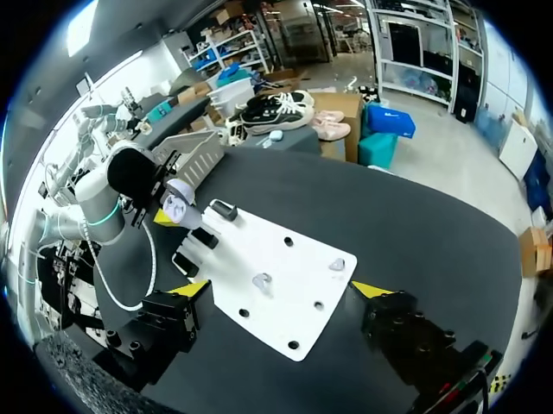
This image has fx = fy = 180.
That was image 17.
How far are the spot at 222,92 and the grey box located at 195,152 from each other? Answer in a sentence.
The distance separating the spot at 222,92 and the grey box located at 195,152 is roughly 142.8 centimeters.

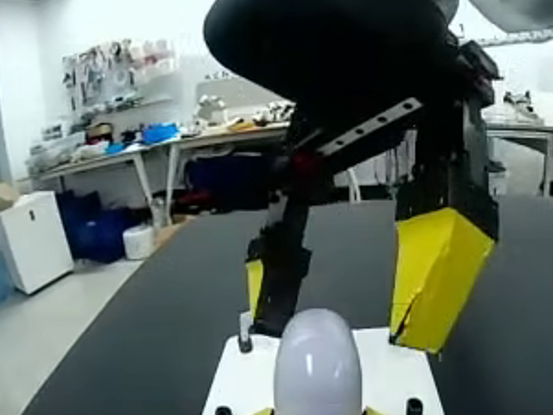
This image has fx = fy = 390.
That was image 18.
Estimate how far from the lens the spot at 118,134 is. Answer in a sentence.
The spot at 118,134 sits 325.7 centimeters from the camera.

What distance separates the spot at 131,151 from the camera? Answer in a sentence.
From the viewpoint of this photo, the spot at 131,151 is 263.5 centimeters away.

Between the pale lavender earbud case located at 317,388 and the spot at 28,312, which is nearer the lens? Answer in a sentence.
Looking at the spot at 28,312 and the pale lavender earbud case located at 317,388, what sits nearer the lens is the pale lavender earbud case located at 317,388.

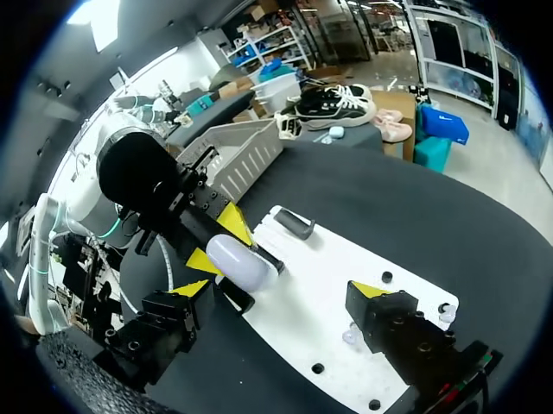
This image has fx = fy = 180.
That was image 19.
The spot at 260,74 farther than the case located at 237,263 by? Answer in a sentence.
In this image, the spot at 260,74 is behind the case located at 237,263 by roughly 188.2 centimeters.

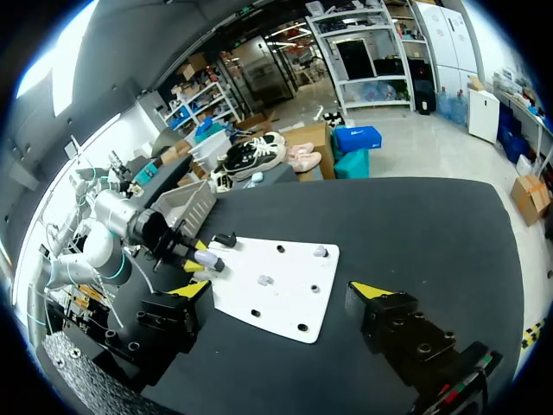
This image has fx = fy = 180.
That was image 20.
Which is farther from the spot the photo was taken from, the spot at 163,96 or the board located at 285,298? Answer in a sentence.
Of the pair the spot at 163,96 and the board located at 285,298, the one farther out is the spot at 163,96.

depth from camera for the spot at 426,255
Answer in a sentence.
The spot at 426,255 is at a depth of 20.9 centimeters.

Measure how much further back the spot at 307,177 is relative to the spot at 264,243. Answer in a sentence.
Relative to the spot at 264,243, the spot at 307,177 is further back by 56.0 centimeters.

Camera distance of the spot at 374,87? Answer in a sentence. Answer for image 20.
From the lens, the spot at 374,87 is about 202.7 centimeters away.

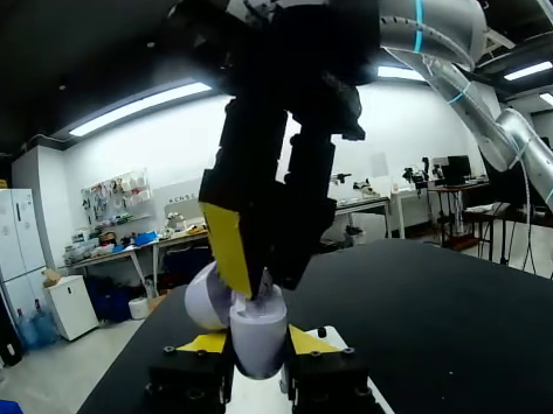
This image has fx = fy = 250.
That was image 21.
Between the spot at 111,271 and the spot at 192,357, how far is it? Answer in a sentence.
Going straight from the spot at 192,357 to the spot at 111,271 covers 342.6 centimeters.

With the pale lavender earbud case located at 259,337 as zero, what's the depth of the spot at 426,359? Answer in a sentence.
The depth gap between the pale lavender earbud case located at 259,337 and the farther spot at 426,359 is 9.7 centimeters.

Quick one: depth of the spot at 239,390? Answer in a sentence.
The distance between the lens and the spot at 239,390 is 19.3 centimeters.

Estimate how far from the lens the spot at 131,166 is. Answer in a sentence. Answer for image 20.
Along the camera's viewing axis, the spot at 131,166 is 324.0 centimeters out.

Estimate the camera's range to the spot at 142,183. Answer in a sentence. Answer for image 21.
The camera sees the spot at 142,183 at a depth of 291.5 centimeters.

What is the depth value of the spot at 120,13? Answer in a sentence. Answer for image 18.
From the lens, the spot at 120,13 is about 298.0 centimeters away.

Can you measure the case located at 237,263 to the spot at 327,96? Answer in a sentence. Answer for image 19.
The 3D distance between the case located at 237,263 and the spot at 327,96 comes to 67.3 centimeters.

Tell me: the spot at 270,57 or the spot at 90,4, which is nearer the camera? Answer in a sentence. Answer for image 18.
Measured from the camera, the closer of the spot at 270,57 and the spot at 90,4 is the spot at 270,57.

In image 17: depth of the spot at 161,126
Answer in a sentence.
Measured from the camera, the spot at 161,126 is 118.2 centimeters away.

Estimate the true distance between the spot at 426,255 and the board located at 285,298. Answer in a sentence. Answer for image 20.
The distance of the spot at 426,255 from the board located at 285,298 is about 23.1 centimeters.

